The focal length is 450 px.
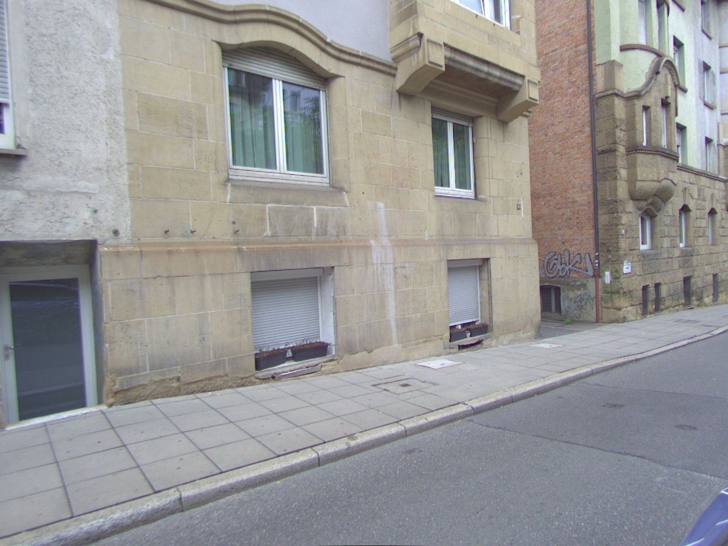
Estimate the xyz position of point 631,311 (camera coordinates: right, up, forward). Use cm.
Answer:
(860, -119, 1434)

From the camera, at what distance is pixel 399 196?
812cm

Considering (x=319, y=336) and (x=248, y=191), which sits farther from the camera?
(x=319, y=336)

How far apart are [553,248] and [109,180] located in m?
14.3

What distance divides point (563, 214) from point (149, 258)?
13.9m

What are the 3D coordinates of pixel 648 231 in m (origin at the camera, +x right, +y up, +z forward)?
(10.42, 1.46, 16.31)

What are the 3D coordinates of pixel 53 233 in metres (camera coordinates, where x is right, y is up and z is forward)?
(-3.32, 0.41, 4.90)

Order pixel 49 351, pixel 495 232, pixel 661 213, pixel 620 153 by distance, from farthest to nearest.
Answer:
1. pixel 661 213
2. pixel 620 153
3. pixel 495 232
4. pixel 49 351

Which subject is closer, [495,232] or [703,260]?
[495,232]

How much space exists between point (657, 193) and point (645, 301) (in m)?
3.59

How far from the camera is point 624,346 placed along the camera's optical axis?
9646 millimetres

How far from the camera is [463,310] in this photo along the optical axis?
9.57 meters

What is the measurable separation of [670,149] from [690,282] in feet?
22.3

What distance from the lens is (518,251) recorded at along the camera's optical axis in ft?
33.9

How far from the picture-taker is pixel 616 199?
45.8ft

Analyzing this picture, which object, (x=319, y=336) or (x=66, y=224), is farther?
(x=319, y=336)

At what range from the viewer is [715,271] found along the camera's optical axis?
20227mm

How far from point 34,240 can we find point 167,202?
1413 millimetres

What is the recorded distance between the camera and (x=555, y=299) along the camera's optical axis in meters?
16.1

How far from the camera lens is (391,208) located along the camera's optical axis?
8.02m

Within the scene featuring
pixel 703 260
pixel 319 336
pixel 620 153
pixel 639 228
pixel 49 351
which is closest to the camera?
pixel 49 351

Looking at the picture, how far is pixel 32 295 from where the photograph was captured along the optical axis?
5.43 m

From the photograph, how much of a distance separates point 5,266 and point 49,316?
0.72 m
